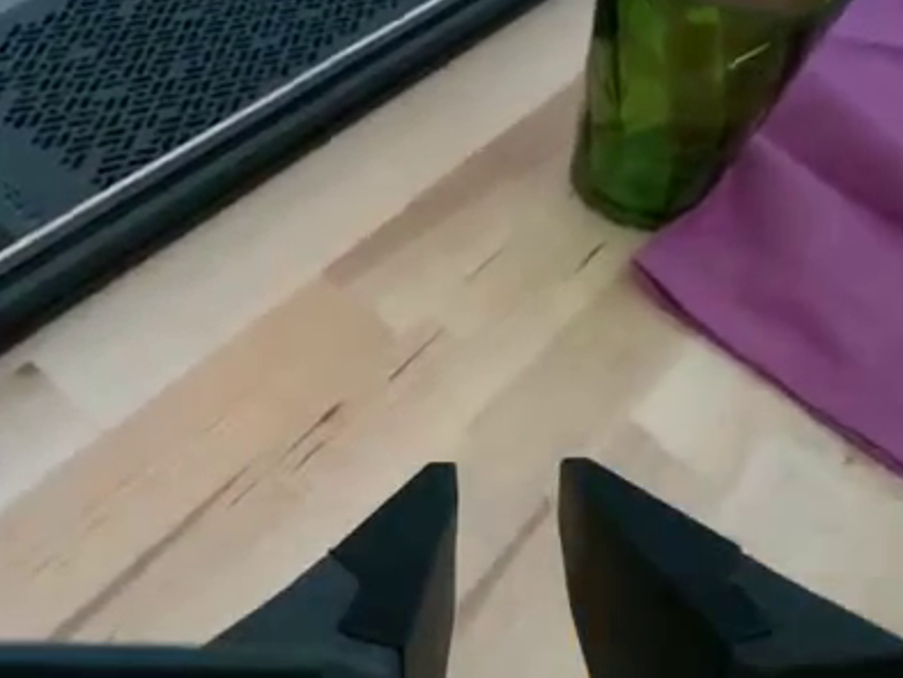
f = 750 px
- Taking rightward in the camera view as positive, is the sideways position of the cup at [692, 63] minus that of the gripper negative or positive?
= positive
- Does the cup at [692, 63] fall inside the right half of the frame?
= yes
